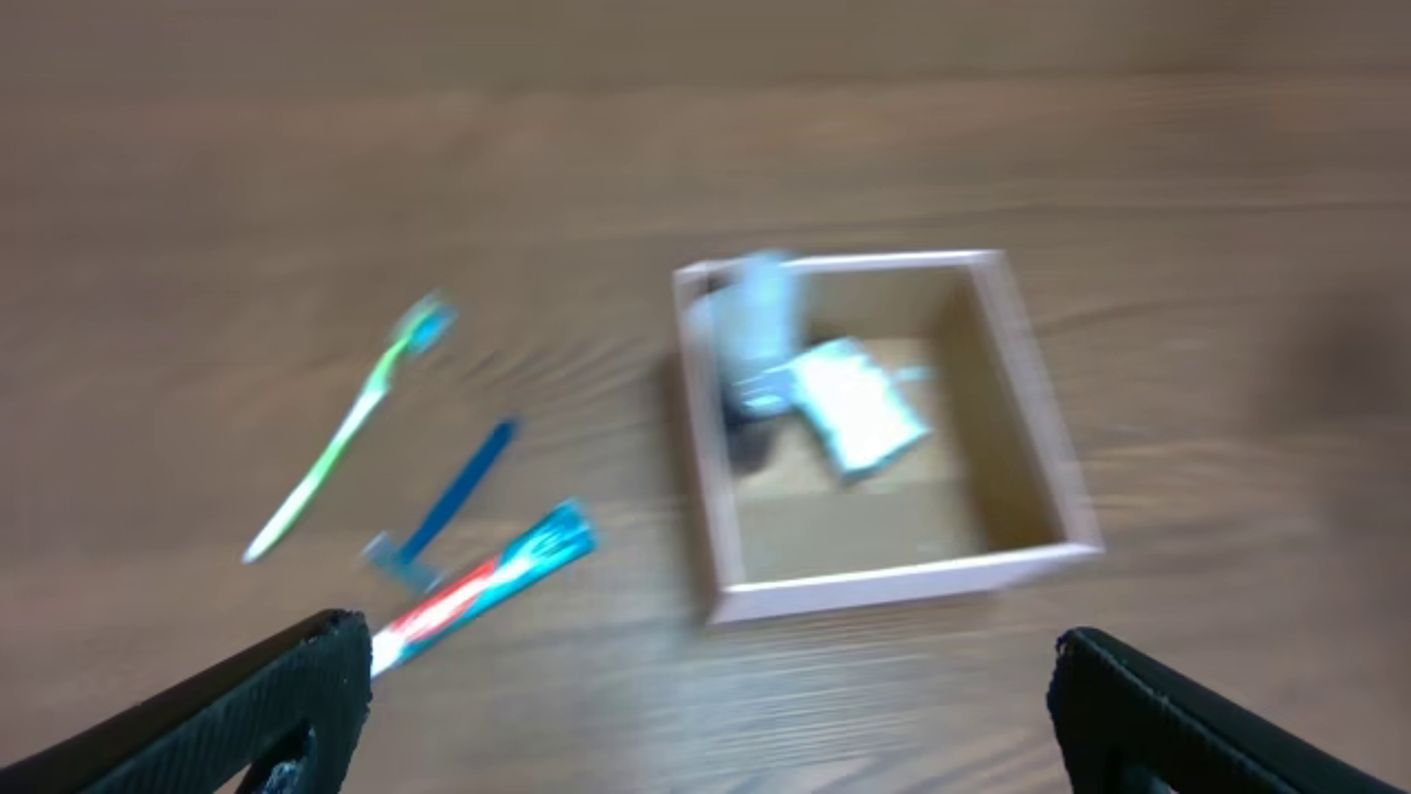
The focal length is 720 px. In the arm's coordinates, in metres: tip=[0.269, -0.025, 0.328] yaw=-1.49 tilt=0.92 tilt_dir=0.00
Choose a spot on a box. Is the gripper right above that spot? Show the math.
Box: pixel (966, 519)
Going straight down, the gripper lands at: (638, 725)
Error right in the image ≈ 0.208 m
Error up in the image ≈ 0.125 m
Image right, in the arm's axes = (cos(yaw), sin(yaw)) = (cos(-1.49), sin(-1.49)) = (0.081, -0.997)
Image up, in the arm's axes = (-sin(yaw), cos(yaw)) = (0.997, 0.081)
Move = error right × image right + error up × image up = 0.208 × (0.081, -0.997) + 0.125 × (0.997, 0.081) = (0.141, -0.197) m
New position = tip + move = (0.269, -0.025) + (0.141, -0.197) = (0.410, -0.222) m
Distance to move = √(0.141² + (-0.197)²) = 0.242 m
Lined up (within 0.02 m)? 0.242 ≥ 0.02, so no
